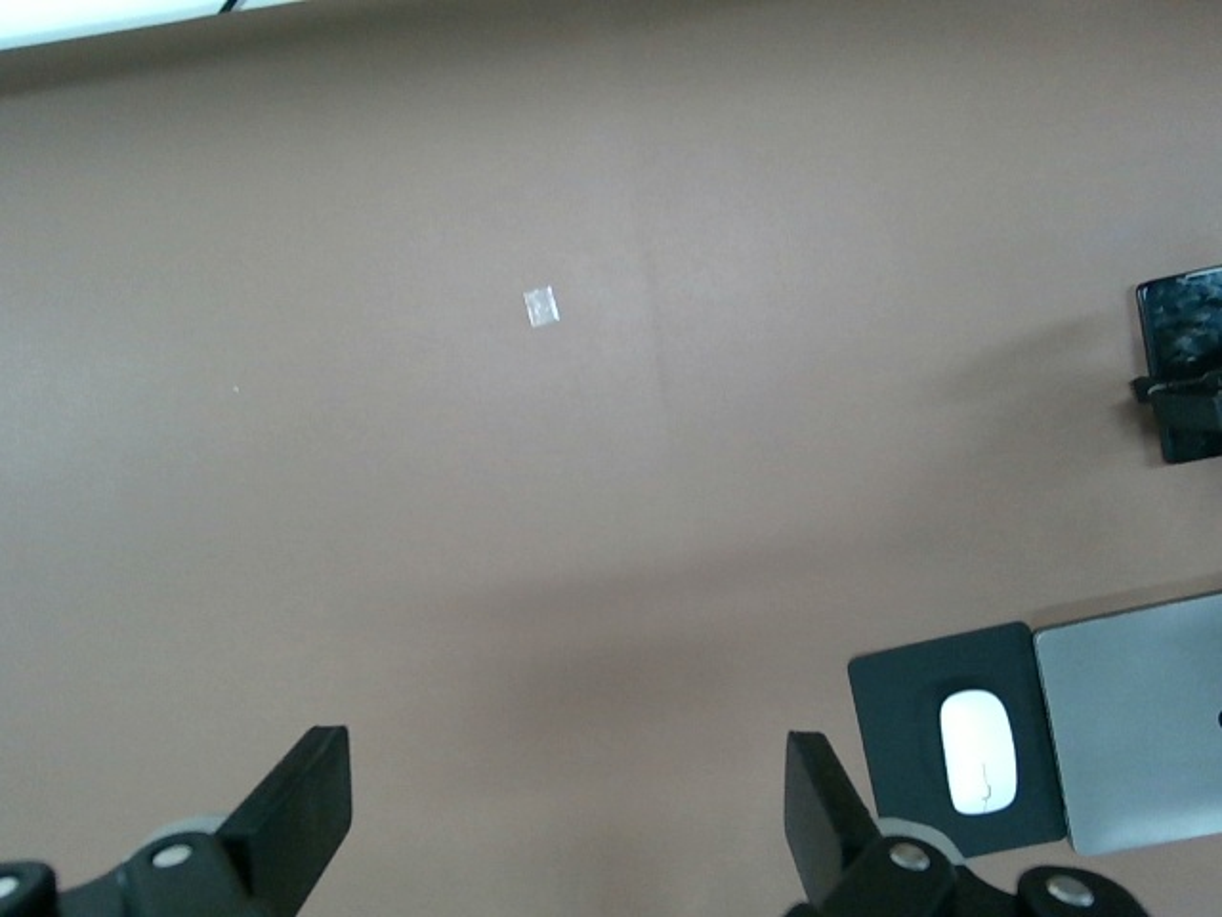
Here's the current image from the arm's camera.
- Depth of the mouse located at (978, 740) from the viewer?
a) 2206 mm
b) 4099 mm
c) 639 mm
d) 1188 mm
- c)
- Give the true size of the mouse located at (978, 740) along its longest axis.
a) 250 mm
b) 111 mm
c) 74 mm
d) 166 mm
- b)
- How wide must the gripper open to fit around the mouse located at (978, 740)?
a) 19 mm
b) 33 mm
c) 57 mm
d) 99 mm
- c)
